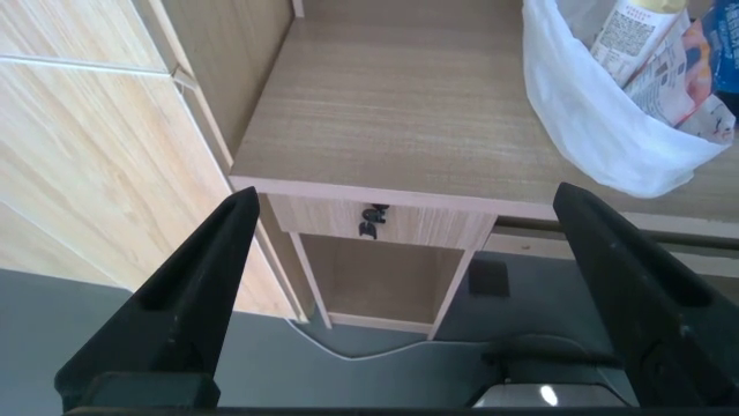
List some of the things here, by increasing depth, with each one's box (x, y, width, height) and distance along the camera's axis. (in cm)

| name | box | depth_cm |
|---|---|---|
| white plastic bag | [523, 0, 208, 198] | 38.4 |
| white spray can | [590, 0, 97, 88] | 41.9 |
| light wood cabinet | [0, 0, 313, 320] | 42.7 |
| light wood cabinet | [230, 0, 509, 337] | 46.1 |
| wooden drawer cabinet | [269, 194, 226, 56] | 50.6 |

